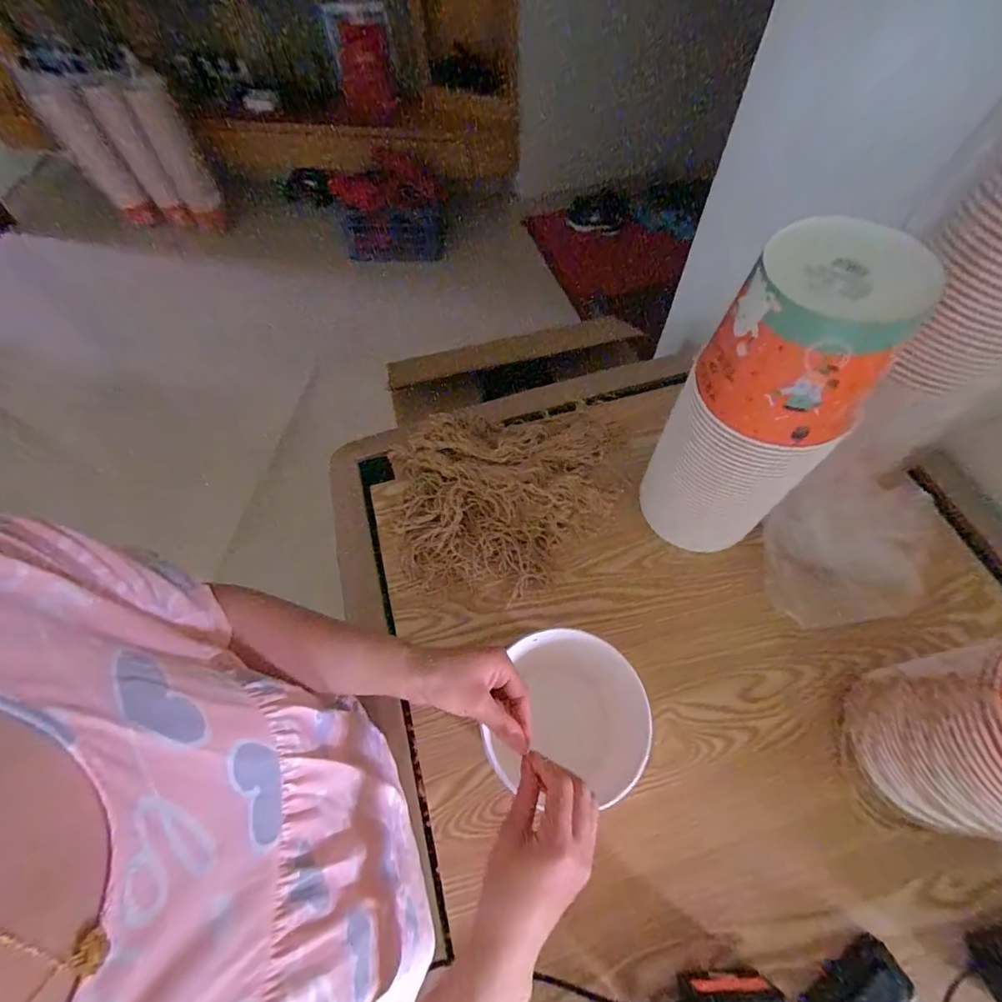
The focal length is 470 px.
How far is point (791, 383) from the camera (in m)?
0.430
